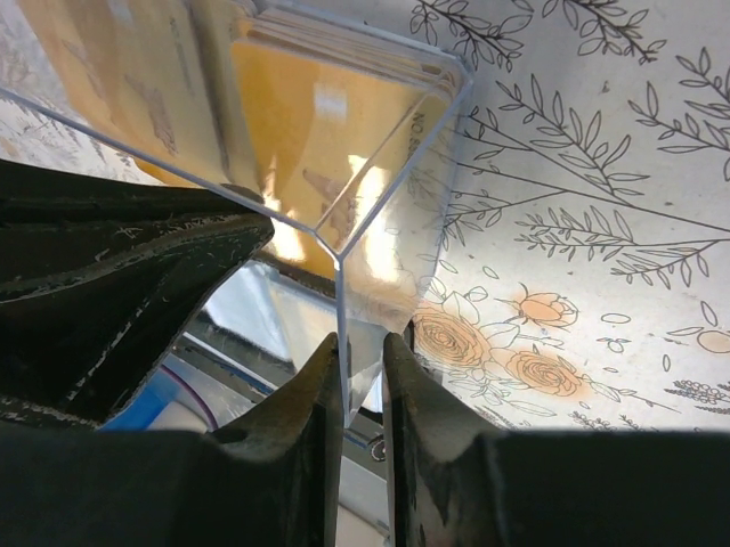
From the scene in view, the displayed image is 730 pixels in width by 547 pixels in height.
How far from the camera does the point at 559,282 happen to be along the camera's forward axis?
149mm

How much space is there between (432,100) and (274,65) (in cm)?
4.5

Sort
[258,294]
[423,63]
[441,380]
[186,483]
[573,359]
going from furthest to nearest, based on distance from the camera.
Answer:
[258,294]
[441,380]
[573,359]
[423,63]
[186,483]

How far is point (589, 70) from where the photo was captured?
0.330 ft

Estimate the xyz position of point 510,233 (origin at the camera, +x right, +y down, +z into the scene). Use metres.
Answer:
(0.043, -0.012, 0.145)

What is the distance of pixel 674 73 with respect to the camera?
0.304 ft

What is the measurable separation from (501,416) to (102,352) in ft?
0.577

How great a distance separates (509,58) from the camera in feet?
0.353

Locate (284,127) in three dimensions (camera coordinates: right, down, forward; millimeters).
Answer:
(-23, -42, 141)

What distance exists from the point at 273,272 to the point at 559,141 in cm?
15.3

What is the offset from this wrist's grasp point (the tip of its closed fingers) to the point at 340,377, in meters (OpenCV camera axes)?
(-0.005, 0.004, -0.036)

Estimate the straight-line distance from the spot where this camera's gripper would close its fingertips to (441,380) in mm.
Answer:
98

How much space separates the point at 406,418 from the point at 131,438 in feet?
0.180

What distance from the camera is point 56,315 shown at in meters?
0.119

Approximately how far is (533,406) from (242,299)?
0.535ft

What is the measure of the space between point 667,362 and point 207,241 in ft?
0.463

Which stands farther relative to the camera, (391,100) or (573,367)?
(573,367)

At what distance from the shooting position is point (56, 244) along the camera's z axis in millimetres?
104

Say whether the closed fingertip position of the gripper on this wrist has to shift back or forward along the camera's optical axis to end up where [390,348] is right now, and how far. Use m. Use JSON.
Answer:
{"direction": "back", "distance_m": 0.025}

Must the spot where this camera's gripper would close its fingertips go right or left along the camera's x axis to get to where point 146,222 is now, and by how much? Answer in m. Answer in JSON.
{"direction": "left", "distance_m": 0.055}

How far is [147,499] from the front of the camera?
0.031 metres

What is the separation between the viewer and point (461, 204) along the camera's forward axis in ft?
0.483

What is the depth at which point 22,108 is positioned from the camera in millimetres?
266

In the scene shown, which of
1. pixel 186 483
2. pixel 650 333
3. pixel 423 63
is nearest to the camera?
pixel 186 483

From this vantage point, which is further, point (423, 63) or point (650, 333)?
point (650, 333)

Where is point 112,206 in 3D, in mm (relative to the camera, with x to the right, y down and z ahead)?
(-62, -16, 122)

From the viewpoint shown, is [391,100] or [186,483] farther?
[391,100]
